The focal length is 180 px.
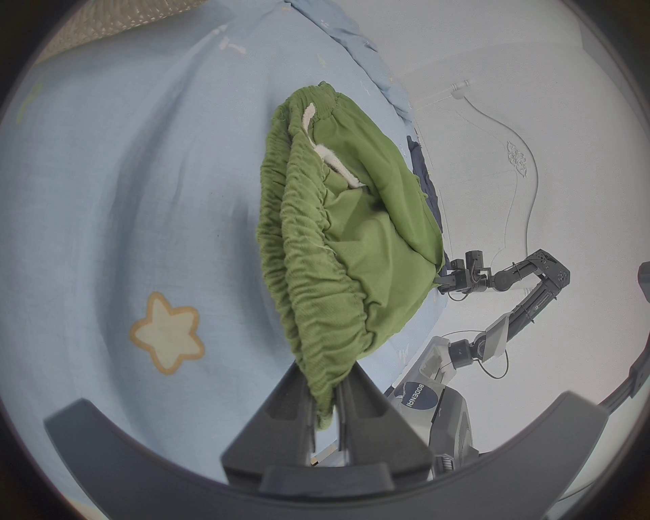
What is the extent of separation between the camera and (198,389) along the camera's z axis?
0.214 feet

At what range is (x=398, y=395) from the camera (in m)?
0.231

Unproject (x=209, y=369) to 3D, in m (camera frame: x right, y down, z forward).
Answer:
(-0.060, 0.057, 0.073)

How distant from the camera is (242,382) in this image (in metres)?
0.084

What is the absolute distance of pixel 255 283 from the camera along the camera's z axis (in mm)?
102

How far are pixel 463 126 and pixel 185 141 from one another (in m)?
1.377

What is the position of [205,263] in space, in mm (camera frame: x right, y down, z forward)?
(-63, 2, 81)

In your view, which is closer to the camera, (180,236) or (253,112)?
(180,236)

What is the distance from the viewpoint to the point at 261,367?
0.310 feet

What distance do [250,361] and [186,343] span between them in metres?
0.039

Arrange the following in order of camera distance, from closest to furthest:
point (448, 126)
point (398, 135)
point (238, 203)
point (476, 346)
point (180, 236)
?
1. point (180, 236)
2. point (238, 203)
3. point (476, 346)
4. point (398, 135)
5. point (448, 126)

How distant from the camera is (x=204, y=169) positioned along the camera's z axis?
0.274ft

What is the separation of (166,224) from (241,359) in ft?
0.270

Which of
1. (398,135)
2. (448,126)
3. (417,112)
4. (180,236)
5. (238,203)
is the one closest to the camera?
(180,236)

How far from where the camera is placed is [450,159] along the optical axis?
82.2 centimetres

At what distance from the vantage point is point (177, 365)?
6.1cm

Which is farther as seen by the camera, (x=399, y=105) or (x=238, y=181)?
(x=399, y=105)

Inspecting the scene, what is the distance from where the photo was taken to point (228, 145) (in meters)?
0.094

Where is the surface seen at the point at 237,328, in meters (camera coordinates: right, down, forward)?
(-0.049, 0.038, 0.089)

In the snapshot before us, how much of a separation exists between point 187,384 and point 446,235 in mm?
1104

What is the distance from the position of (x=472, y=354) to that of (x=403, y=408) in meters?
0.373

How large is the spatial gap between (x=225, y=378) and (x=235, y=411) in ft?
0.077

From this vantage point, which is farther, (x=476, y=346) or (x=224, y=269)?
(x=476, y=346)
